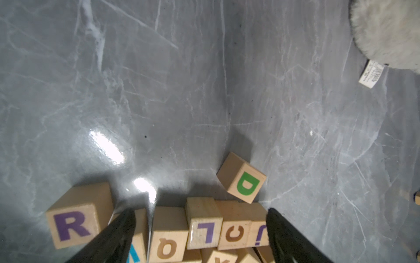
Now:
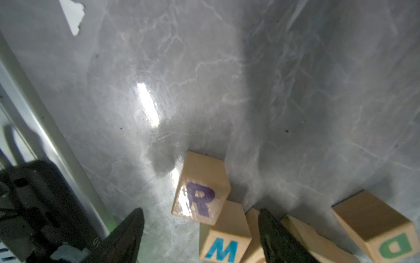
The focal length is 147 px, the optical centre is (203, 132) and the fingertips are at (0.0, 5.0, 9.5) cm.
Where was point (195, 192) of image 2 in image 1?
[65, 220]
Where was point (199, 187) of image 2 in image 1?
[65, 214]
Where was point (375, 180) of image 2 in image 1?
[233, 141]
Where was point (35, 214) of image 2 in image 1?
out of view
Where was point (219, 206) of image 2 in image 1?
[93, 221]
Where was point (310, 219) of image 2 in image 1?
[209, 192]
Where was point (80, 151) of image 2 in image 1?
out of view
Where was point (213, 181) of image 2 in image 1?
[77, 204]
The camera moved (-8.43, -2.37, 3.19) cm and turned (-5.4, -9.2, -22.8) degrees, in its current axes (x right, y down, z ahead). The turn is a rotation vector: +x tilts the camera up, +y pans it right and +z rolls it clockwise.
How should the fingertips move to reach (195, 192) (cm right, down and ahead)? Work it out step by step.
Same point in image 1: (65, 220)
Lens distortion: small
Corrected for the turn = (65, 220) rotated by (5.4, 9.2, 22.8) degrees = (91, 147)
Parallax in x = 91 - 195 = -104 px
Pixels from centre = 91 - 203 = -112 px
Depth = (focal length * move right - pixels from centre * move ahead) / parallax = (147 * (-8.43) - (-112) * 3.19) / (-104) = (-1239.21 - (-357.28)) / (-104) = -881.93 / (-104) = 8.5 cm
Right of the camera ≈ -0.4 cm
Down from the camera ≈ 3.3 cm
Offset = (right, down, depth) - fingertips = (-0.4, 3.3, 8.5) - (0.0, 5.0, 9.5) = (-0.4, -1.7, -1.0) cm
Between the fingers? no
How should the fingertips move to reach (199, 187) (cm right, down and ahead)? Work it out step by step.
Same point in image 1: (65, 214)
Lens distortion: small
Corrected for the turn = (65, 214) rotated by (5.4, 9.2, 22.8) degrees = (92, 142)
Parallax in x = 92 - 199 = -107 px
Pixels from centre = 92 - 203 = -111 px
Depth = (focal length * move right - pixels from centre * move ahead) / parallax = (147 * (-8.43) - (-111) * 3.19) / (-107) = (-1239.21 - (-354.09)) / (-107) = -885.12 / (-107) = 8.3 cm
Right of the camera ≈ -0.2 cm
Down from the camera ≈ 2.9 cm
Offset = (right, down, depth) - fingertips = (-0.2, 2.9, 8.3) - (0.0, 5.0, 9.5) = (-0.2, -2.1, -1.2) cm
Between the fingers? no
